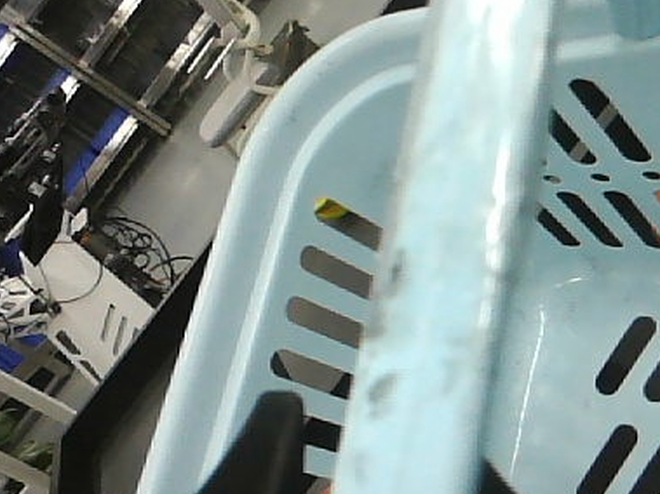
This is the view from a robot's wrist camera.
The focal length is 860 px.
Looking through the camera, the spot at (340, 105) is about 24.5 cm away.
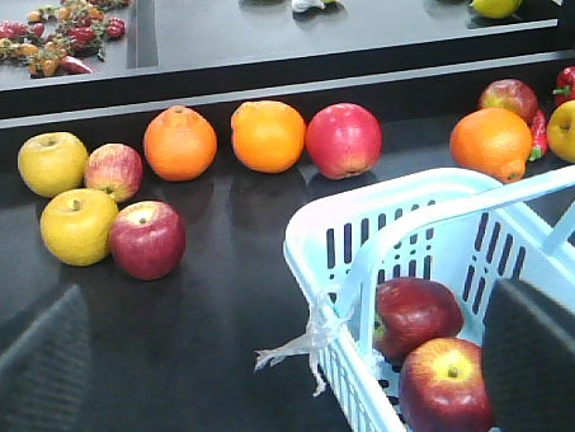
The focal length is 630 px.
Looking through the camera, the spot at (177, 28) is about 117.8 cm away.
